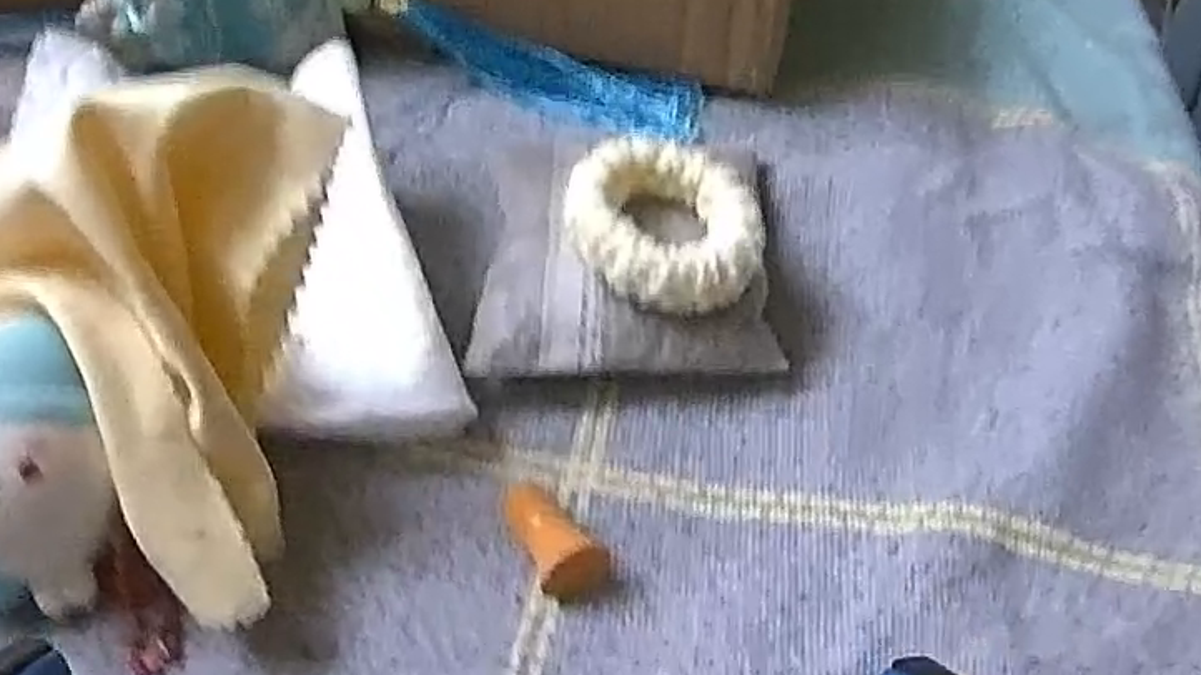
narrower than 9.9cm, the cream scrunchie? Yes or no? yes
